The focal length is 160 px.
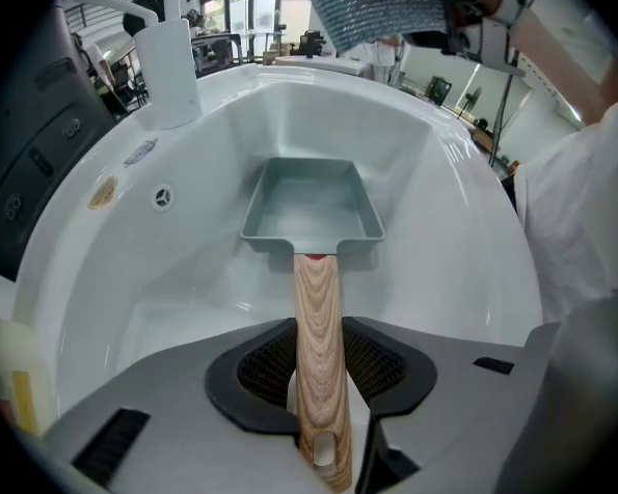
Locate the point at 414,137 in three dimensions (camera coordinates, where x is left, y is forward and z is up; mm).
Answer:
(-185, 207, 192)

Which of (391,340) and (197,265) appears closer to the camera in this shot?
(391,340)

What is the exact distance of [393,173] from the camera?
0.257m

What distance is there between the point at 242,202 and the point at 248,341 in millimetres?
218

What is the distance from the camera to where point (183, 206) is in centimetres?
14.4

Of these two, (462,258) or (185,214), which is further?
(185,214)

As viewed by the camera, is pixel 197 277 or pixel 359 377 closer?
pixel 359 377

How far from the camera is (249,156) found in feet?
0.729

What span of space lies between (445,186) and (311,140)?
0.810 ft

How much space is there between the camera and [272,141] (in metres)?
0.261

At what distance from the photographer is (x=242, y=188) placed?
232 mm

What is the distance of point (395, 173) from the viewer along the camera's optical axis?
0.832 ft

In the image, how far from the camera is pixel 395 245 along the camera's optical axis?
207mm

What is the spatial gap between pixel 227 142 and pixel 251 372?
0.781ft

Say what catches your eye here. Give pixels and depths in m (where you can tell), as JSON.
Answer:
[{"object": "wooden handle", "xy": [320, 320], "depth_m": 0.110}, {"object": "pan", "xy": [312, 200]}]

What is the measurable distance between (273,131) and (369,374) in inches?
13.95

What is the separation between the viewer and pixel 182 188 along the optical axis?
0.445ft

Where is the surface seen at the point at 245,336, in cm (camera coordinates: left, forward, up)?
(3.5, 7.8, -5.0)
